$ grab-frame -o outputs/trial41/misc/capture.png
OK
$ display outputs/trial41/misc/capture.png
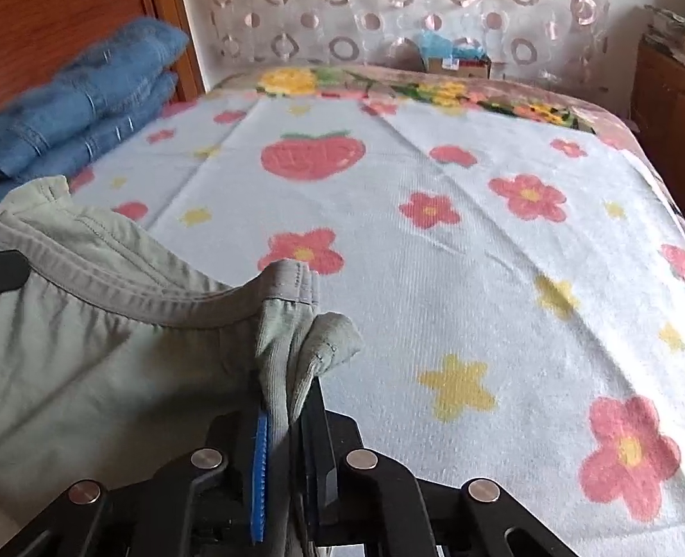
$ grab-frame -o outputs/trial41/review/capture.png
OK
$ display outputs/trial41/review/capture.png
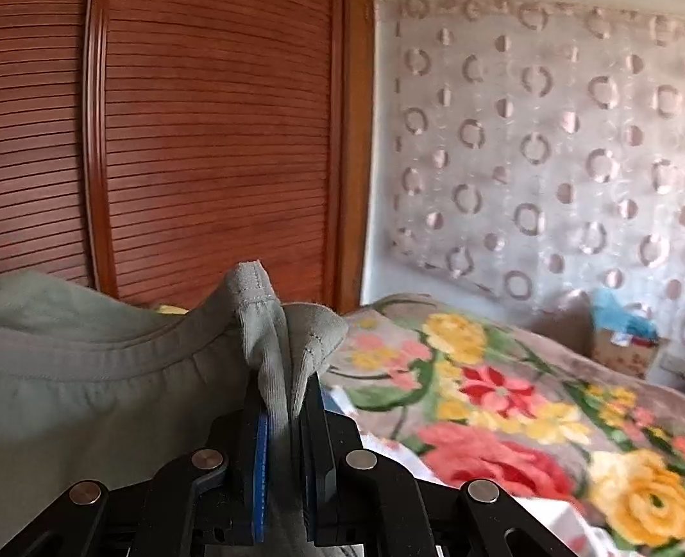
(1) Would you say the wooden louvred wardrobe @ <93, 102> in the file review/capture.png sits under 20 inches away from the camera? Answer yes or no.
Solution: No
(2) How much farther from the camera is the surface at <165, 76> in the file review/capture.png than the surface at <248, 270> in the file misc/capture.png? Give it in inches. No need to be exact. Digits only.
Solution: 22
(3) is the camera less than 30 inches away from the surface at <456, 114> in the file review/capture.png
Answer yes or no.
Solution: No
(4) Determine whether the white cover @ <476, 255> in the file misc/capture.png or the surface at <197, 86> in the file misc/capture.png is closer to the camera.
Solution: white cover @ <476, 255> in the file misc/capture.png
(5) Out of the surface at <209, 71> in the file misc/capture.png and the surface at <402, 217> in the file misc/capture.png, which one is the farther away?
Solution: surface at <209, 71> in the file misc/capture.png
